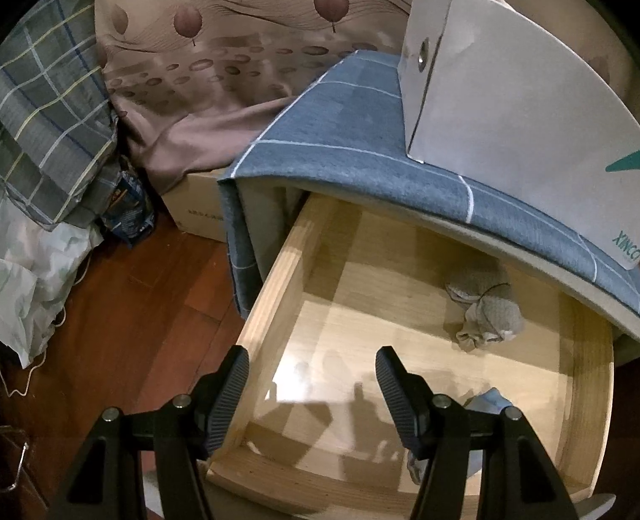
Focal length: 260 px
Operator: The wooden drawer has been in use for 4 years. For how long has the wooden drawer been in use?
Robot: 4 years
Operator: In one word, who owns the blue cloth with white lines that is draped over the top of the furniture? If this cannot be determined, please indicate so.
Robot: Indeterminable
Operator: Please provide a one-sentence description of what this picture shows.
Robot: A black two-armed gripper is positioned over an open, light wooden drawer holding two small bundles of fabric, beneath a surface draped with a blue cloth and beside a reddish-brown wooden floor.
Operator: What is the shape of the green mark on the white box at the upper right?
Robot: Roughly triangular
Operator: distance the wooden floor @ (138, 309) and the light blue garment @ (485, 400)
Measure in millimetres.
Robot: 706 mm
Operator: Judge whether the cardboard box @ (197, 209) lies more than 200 mm away from the camera. Return a boolean.
Robot: true
Operator: Given the grey bundled garment @ (488, 314) and the wooden drawer @ (269, 293), return the one farther from the camera.
Robot: the grey bundled garment
